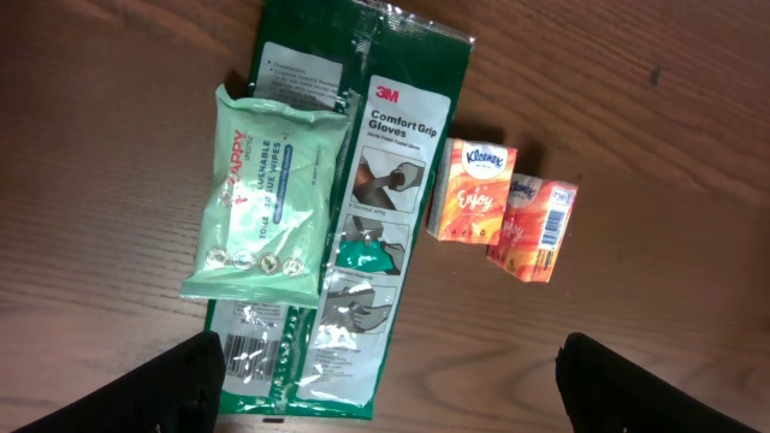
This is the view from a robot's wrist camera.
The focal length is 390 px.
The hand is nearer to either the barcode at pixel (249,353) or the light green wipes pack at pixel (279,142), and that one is the light green wipes pack.
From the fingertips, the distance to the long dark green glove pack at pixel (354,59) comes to 21 cm.
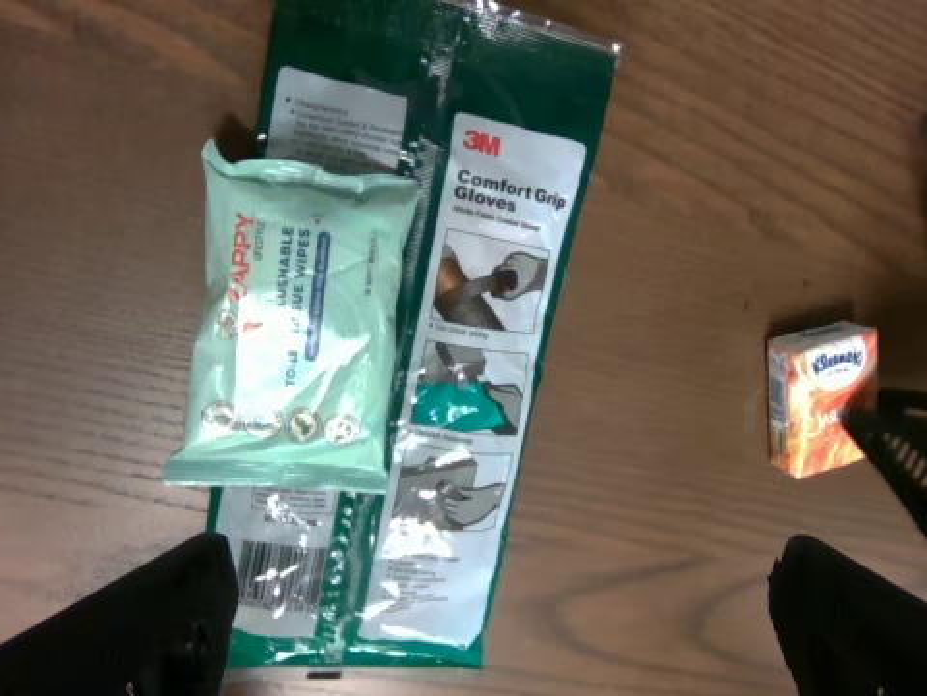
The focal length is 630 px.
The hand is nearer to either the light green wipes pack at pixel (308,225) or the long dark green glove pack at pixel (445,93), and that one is the light green wipes pack.
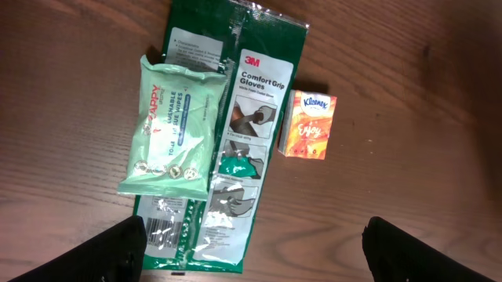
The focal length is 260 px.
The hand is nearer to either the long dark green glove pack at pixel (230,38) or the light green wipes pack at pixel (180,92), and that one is the light green wipes pack.
